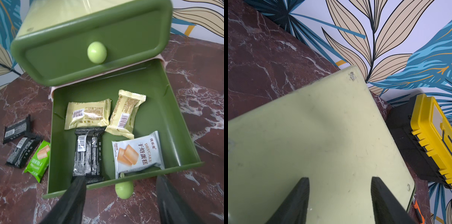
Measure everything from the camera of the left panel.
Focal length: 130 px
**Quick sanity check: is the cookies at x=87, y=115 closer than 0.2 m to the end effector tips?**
Yes.

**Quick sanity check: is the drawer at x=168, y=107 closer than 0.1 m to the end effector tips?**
No.

